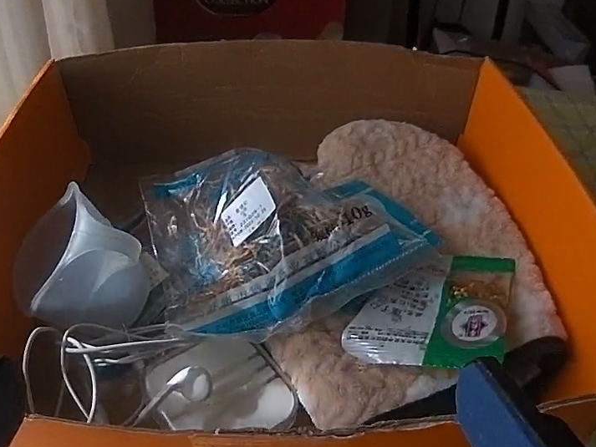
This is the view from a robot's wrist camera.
- If the robot collected items in top-down order as shown in the photo, which of the beige fluffy slipper or the green sachet at 462,318 would be collected earlier? Answer in JSON.
- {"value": "the beige fluffy slipper"}
- The gripper is over the beige fluffy slipper and must go to the grey measuring cup. Which way across the image should it move, right or left? Answer in JSON.
- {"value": "left"}
- Viewed upside down, would the green sachet at 462,318 look higher in the photo than the beige fluffy slipper? Answer in JSON.
- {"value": "yes"}
- If a cursor moved straight across the picture from right to left, would it pass the grey measuring cup before the beige fluffy slipper? Answer in JSON.
- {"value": "no"}
- If air were blown at the orange cardboard box at 571,210 from the outside inward toward the photo's middle, which way would the orange cardboard box at 571,210 be pushed, right or left? Answer in JSON.
- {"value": "left"}
